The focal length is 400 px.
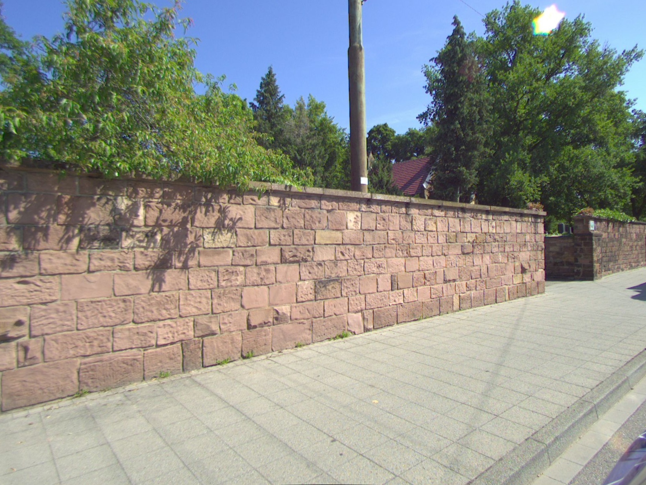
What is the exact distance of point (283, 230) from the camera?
489 cm

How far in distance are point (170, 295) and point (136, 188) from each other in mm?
1049

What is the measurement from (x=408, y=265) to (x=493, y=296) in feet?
9.23

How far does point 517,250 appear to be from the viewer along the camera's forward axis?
8836 millimetres

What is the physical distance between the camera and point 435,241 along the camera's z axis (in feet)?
22.6

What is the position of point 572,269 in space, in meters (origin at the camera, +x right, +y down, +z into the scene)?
(8.68, 0.92, 13.81)

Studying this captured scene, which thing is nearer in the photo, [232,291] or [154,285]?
[154,285]

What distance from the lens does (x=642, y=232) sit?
17.1 metres

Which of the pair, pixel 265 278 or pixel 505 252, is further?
pixel 505 252

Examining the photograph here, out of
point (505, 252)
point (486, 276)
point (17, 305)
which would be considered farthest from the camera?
point (505, 252)

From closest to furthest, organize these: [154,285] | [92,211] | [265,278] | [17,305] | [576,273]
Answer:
[17,305], [92,211], [154,285], [265,278], [576,273]

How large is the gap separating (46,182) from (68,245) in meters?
0.53

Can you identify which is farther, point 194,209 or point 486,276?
point 486,276

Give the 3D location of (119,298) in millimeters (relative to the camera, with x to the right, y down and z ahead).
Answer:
(-1864, 494, 3704)

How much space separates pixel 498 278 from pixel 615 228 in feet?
31.9

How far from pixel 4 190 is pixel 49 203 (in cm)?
31

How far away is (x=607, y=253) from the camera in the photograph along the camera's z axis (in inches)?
551

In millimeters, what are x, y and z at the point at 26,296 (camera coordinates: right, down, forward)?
(-2399, 416, 3281)

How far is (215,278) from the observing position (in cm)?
433

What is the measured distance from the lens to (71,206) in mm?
3499

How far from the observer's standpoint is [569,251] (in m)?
13.8

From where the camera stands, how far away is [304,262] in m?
5.07

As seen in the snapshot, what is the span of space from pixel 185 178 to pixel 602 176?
31.5 m
